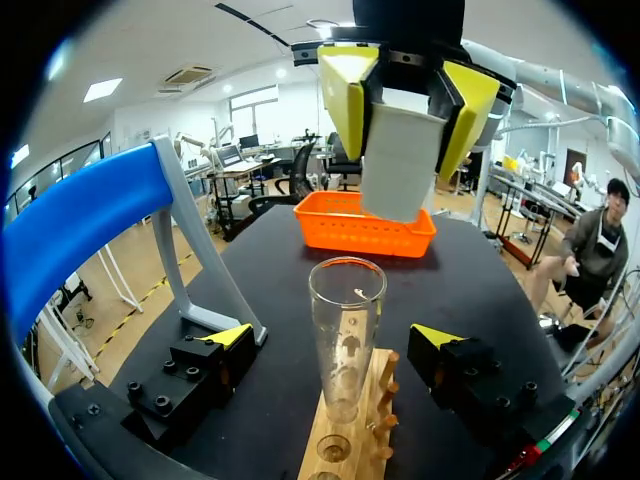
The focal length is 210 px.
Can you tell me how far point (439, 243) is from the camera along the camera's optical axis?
0.479m

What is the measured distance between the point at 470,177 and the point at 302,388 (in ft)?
15.581

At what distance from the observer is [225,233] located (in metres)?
2.127

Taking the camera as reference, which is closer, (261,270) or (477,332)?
(477,332)

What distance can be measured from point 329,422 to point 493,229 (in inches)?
122.60

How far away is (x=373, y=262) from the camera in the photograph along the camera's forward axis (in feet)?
1.375

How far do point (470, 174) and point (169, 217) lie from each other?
476.8 cm

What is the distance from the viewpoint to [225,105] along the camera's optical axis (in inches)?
184.90

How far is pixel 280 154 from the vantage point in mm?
4891

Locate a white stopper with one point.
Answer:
(400, 150)

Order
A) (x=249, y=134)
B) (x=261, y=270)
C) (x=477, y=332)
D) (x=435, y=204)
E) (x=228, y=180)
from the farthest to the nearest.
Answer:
(x=249, y=134)
(x=435, y=204)
(x=228, y=180)
(x=261, y=270)
(x=477, y=332)

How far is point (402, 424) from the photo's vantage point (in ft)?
0.520

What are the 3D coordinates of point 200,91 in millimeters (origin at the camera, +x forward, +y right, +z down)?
(3025, -2882, -3519)

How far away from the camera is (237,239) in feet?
1.677

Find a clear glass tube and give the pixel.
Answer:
(345, 331)

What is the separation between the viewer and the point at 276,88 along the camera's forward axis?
4275 mm

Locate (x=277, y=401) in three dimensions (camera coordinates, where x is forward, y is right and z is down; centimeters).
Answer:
(18.8, -5.9, 16.9)

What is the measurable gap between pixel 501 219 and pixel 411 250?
2.361 m

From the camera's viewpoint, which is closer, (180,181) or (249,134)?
(180,181)
